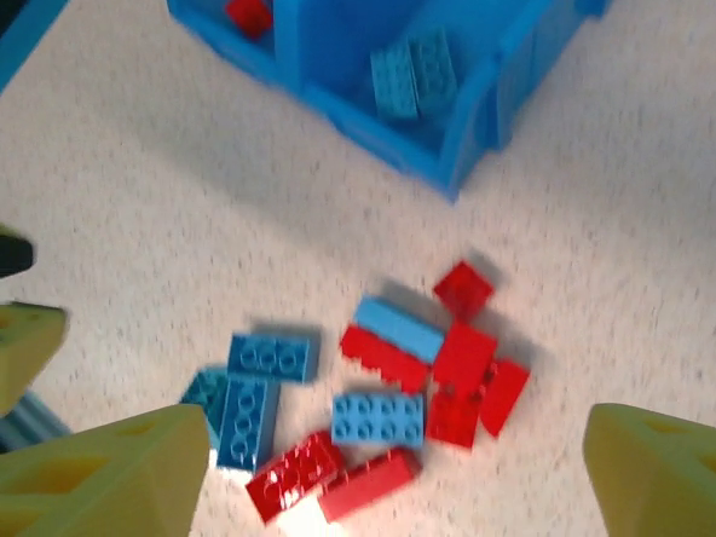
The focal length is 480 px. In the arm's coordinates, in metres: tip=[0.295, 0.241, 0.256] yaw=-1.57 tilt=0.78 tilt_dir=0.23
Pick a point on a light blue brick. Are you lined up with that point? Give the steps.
Light blue brick: pixel (208, 386)
Going straight down, the gripper lands at: (471, 404)
Offset right in the picture ≈ -0.198 m
Offset up in the picture ≈ 0.013 m
Picture right, in the arm's axes = (cos(yaw), sin(yaw)) = (cos(-1.57), sin(-1.57)) = (0.001, -1.000)
Picture up, in the arm's axes = (-sin(yaw), cos(yaw)) = (1.000, 0.001)
Move = offset right × picture right + offset up × picture up = -0.198 × (0.001, -1.000) + 0.013 × (1.000, 0.001) = (0.013, 0.198) m
Target = tip + move = (0.295, 0.241) + (0.013, 0.198) = (0.308, 0.439) m
Length of the move = √(0.013² + 0.198²) = 0.198 m
Lined up (within 0.02 m)? 0.198 ≥ 0.02, so no
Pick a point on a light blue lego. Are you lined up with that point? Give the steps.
Light blue lego: pixel (286, 358)
Going straight down, the gripper lands at: (471, 404)
Offset right in the picture ≈ -0.133 m
Offset up in the picture ≈ 0.032 m
Picture right, in the arm's axes = (cos(yaw), sin(yaw)) = (cos(-1.57), sin(-1.57)) = (0.001, -1.000)
Picture up, in the arm's axes = (-sin(yaw), cos(yaw)) = (1.000, 0.001)
Move = offset right × picture right + offset up × picture up = -0.133 × (0.001, -1.000) + 0.032 × (1.000, 0.001) = (0.032, 0.133) m
Target = tip + move = (0.295, 0.241) + (0.032, 0.133) = (0.327, 0.374) m
Length of the move = √(0.032² + 0.133²) = 0.137 m
Lined up (within 0.02 m)? 0.137 ≥ 0.02, so no
